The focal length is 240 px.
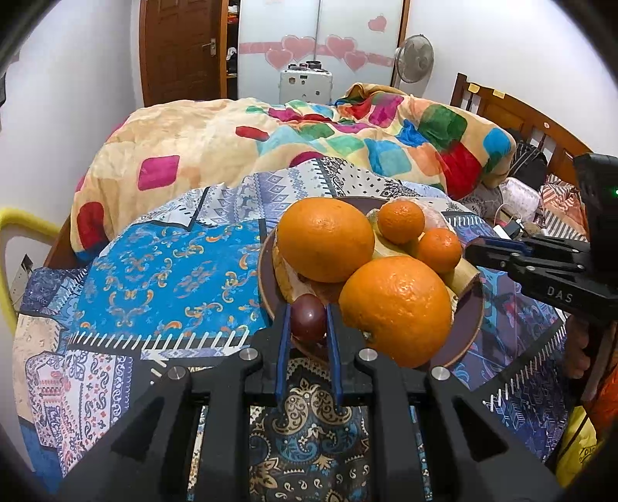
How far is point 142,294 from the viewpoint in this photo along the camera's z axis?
169 mm

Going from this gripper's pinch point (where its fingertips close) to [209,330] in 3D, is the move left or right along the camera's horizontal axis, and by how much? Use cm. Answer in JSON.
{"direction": "left", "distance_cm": 7.3}

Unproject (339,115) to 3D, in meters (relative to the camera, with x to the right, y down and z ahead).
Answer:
(0.120, -0.551, 0.867)

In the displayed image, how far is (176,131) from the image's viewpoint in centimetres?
47.4

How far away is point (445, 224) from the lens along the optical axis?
0.675 ft

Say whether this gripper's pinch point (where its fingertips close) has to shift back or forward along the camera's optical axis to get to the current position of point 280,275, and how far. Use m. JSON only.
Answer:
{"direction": "forward", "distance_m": 0.037}

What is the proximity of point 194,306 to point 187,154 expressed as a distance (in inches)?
14.74

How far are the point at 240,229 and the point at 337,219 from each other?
12.7 centimetres

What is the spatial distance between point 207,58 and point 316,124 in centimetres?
206.0

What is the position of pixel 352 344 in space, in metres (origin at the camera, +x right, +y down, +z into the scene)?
(0.016, 0.037, 0.086)

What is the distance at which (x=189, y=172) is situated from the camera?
38.8cm

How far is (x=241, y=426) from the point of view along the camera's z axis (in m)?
0.047

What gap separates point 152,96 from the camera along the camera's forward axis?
1.660 m

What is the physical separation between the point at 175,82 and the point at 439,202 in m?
2.612

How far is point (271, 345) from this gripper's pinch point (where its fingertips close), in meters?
0.047

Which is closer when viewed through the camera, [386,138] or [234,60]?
[386,138]

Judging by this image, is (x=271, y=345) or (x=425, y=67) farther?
(x=425, y=67)

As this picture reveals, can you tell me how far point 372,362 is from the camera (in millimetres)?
73

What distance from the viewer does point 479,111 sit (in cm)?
103.1

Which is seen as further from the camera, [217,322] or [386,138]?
[386,138]

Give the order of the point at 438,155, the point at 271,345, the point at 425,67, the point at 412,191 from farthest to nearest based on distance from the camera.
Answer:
the point at 425,67 > the point at 438,155 > the point at 412,191 > the point at 271,345

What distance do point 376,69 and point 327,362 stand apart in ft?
7.530

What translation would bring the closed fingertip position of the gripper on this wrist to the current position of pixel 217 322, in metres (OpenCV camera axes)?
(-0.069, 0.020, 0.031)

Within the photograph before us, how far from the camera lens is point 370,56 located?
4.942 ft

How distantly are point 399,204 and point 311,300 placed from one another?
0.325ft

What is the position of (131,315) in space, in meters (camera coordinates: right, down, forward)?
(-0.152, 0.056, 0.154)

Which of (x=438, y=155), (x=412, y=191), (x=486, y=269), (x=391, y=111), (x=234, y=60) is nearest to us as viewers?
(x=486, y=269)
